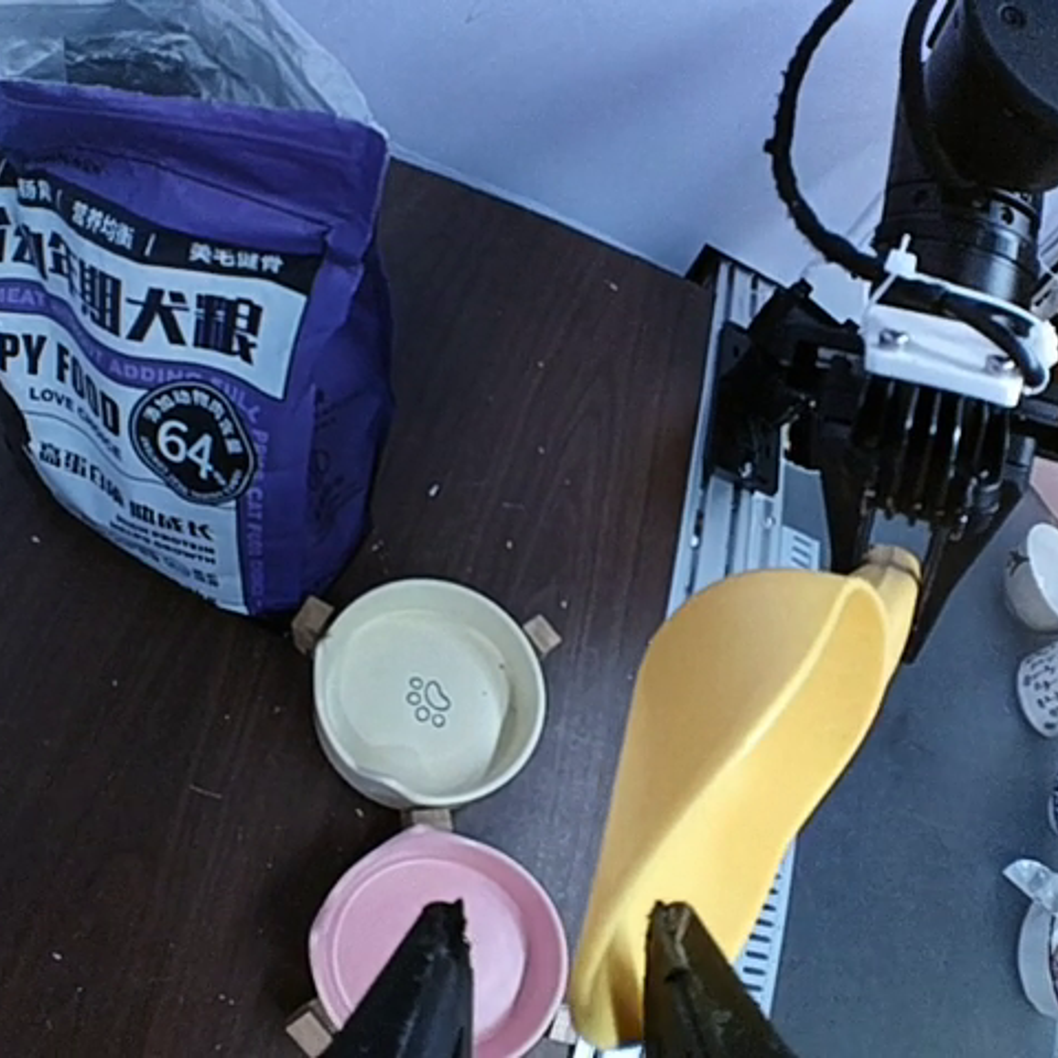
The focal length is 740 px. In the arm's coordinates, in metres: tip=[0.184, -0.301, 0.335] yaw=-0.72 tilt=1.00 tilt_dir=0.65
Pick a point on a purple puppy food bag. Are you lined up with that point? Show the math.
Purple puppy food bag: pixel (175, 164)
Going straight down, the gripper lands at: (376, 939)
Error right in the picture ≈ -0.122 m
Error up in the picture ≈ 0.209 m
Picture right, in the arm's axes = (cos(yaw), sin(yaw)) = (cos(-0.72), sin(-0.72)) = (0.752, -0.659)
Picture up, in the arm's axes = (-sin(yaw), cos(yaw)) = (0.659, 0.752)
Move = error right × picture right + error up × picture up = -0.122 × (0.752, -0.659) + 0.209 × (0.659, 0.752) = (0.046, 0.238) m
New position = tip + move = (0.184, -0.301) + (0.046, 0.238) = (0.230, -0.063) m
Distance to move = √(0.046² + 0.238²) = 0.242 m
Lined up (within 0.02 m)? 0.242 ≥ 0.02, so no
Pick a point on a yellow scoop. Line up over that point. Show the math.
Yellow scoop: pixel (763, 682)
Going straight down, the gripper lands at: (376, 939)
Error right in the picture ≈ 0.037 m
Error up in the picture ≈ 0.042 m
Picture right, in the arm's axes = (cos(yaw), sin(yaw)) = (cos(-0.72), sin(-0.72)) = (0.752, -0.659)
Picture up, in the arm's axes = (-sin(yaw), cos(yaw)) = (0.659, 0.752)
Move = error right × picture right + error up × picture up = 0.037 × (0.752, -0.659) + 0.042 × (0.659, 0.752) = (0.056, 0.007) m
New position = tip + move = (0.184, -0.301) + (0.056, 0.007) = (0.240, -0.294) m
Distance to move = √(0.056² + 0.007²) = 0.056 m
Lined up to begin with (within 0.02 m)? 0.056 ≥ 0.02, so no
